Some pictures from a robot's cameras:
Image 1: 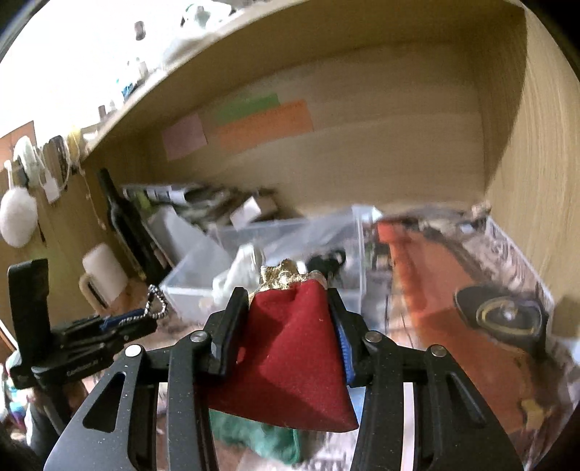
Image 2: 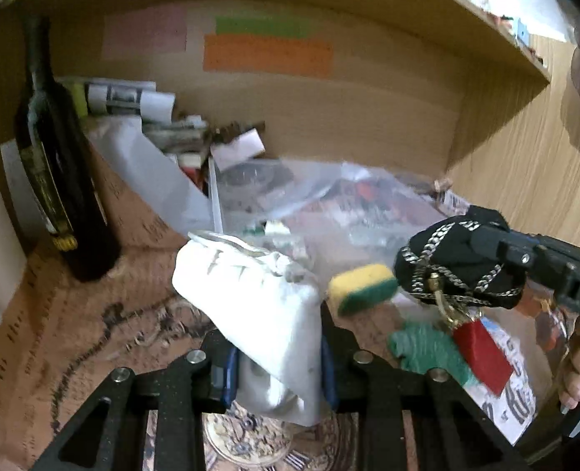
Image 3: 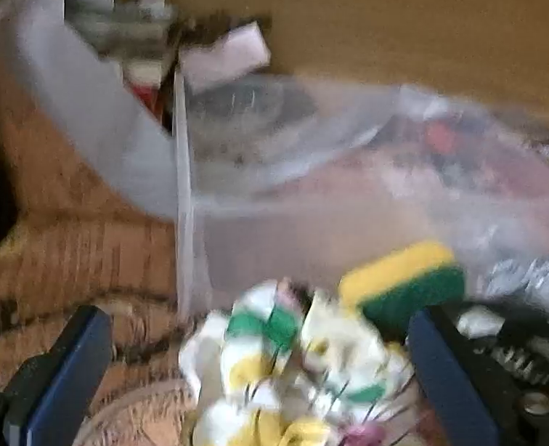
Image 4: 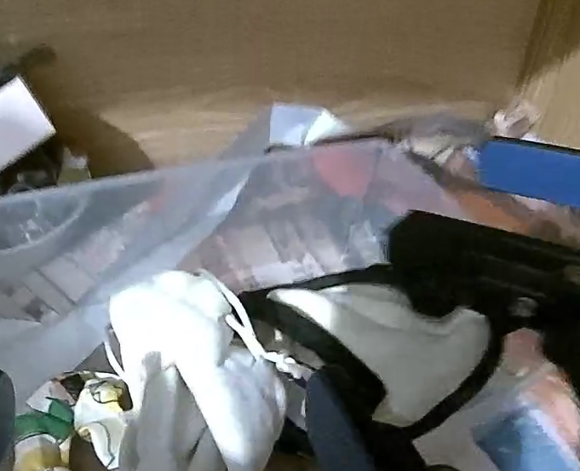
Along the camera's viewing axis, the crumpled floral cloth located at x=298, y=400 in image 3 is 13.2 cm out.
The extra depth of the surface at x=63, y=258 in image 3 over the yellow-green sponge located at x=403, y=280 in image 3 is 4.3 cm.
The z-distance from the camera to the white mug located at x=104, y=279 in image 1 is 35.5 cm.
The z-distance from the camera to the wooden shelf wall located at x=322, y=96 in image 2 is 38.5 cm.
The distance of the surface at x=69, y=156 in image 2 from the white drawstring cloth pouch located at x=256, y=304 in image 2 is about 23.2 cm.
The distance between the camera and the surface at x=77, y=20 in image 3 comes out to 27.2 cm.
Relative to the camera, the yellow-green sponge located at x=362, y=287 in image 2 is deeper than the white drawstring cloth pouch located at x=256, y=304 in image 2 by 12.8 cm.
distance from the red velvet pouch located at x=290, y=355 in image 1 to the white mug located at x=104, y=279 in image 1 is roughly 47.5 cm
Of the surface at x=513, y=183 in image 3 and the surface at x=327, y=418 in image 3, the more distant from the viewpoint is the surface at x=513, y=183 in image 3.
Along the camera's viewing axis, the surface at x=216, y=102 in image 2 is 35.8 cm out.
